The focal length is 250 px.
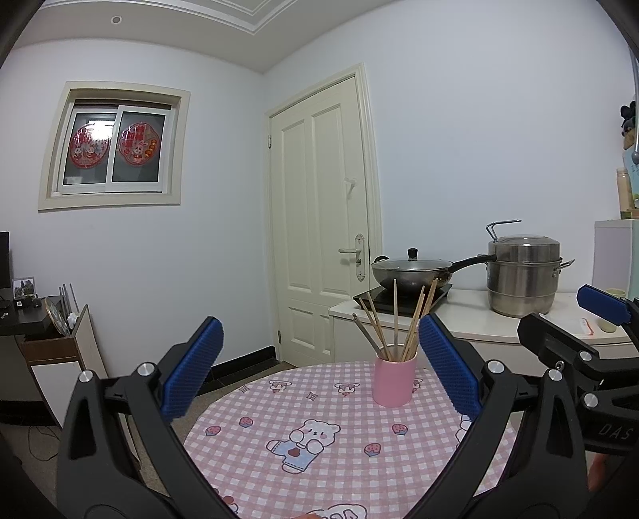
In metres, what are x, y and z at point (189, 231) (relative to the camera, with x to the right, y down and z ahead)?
(-0.877, -0.096, 1.471)

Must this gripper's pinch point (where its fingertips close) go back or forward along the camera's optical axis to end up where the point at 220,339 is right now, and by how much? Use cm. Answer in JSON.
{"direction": "back", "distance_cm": 2.3}

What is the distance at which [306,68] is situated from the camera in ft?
4.985

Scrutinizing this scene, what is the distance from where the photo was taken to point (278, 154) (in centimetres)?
175.5

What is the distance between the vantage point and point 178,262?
1414 millimetres

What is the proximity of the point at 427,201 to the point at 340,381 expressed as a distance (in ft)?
2.912

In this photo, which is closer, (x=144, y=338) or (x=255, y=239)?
(x=144, y=338)

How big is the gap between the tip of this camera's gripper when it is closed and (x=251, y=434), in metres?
0.370

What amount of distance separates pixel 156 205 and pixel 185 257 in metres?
0.393

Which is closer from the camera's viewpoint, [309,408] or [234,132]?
[309,408]

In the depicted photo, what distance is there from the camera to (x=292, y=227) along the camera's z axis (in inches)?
67.25

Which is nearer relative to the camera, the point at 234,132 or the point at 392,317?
the point at 392,317

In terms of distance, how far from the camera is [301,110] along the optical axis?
1579 millimetres

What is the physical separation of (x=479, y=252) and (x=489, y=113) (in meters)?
0.644

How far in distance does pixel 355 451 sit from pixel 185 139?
6.051 ft

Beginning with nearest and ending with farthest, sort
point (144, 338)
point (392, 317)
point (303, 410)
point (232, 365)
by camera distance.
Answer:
1. point (303, 410)
2. point (392, 317)
3. point (144, 338)
4. point (232, 365)

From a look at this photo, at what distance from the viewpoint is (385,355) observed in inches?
17.60

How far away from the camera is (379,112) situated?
118.7 centimetres

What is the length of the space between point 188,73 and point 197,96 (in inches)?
9.33

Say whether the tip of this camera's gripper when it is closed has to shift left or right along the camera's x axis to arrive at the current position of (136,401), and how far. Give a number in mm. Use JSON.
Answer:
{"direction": "left", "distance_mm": 58}

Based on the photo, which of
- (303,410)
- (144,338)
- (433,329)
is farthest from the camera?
(144,338)

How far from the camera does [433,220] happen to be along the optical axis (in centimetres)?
105.8

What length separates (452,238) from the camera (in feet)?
3.286

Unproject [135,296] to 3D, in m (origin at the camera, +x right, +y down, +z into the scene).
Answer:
(-1.143, 0.311, 1.181)

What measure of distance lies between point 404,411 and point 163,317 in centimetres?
151.4

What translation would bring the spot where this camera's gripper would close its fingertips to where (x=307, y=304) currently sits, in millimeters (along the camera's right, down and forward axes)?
(-97, 363, 1522)

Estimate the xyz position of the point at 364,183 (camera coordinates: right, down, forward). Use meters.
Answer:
(0.230, -0.338, 1.291)
